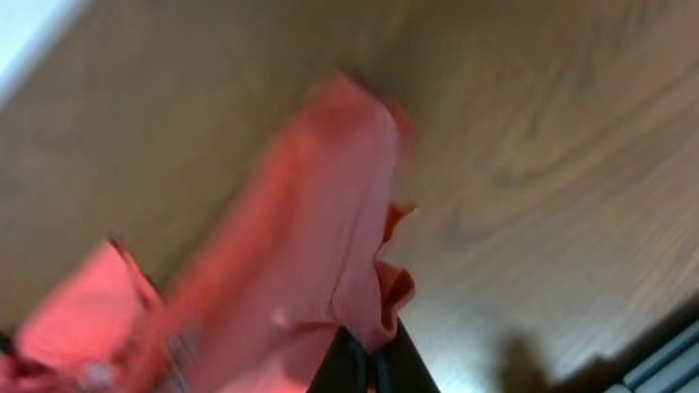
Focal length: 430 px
Could you estimate how far the spot at (484, 81) is from the camera?
0.414 m
Looking at this photo, what's the depth of the spot at (230, 319)?
0.482 m
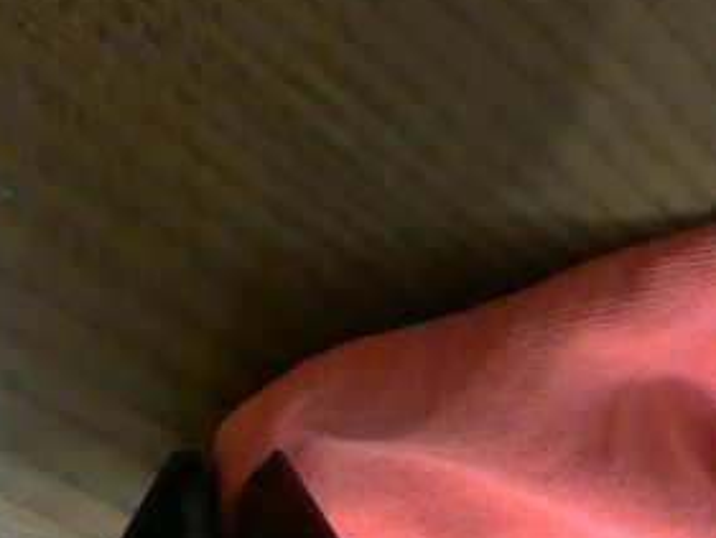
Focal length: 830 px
Could you estimate how far the spot at (368, 6) is from the camera?
0.081 m
Looking at this photo, what's the depth of the spot at (299, 383)?
0.099 m
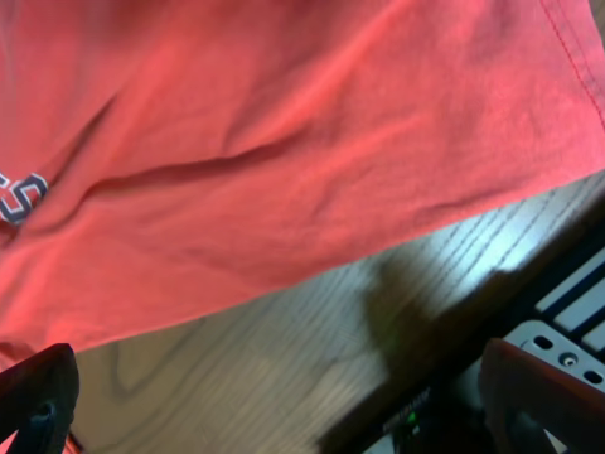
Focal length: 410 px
Could you estimate how far the spot at (261, 382) is from the camera?
0.304 m
Looking at this photo, what's the depth of the spot at (416, 325)?
0.269 m
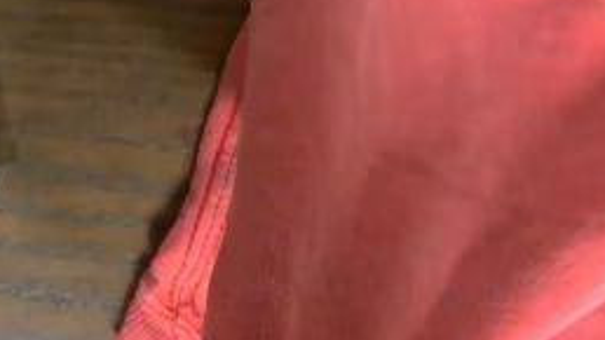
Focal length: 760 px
Could you estimate how far the spot at (71, 334) is from the camera?
0.199 m
Looking at this photo, what's the depth of the spot at (162, 69)?
0.211 m
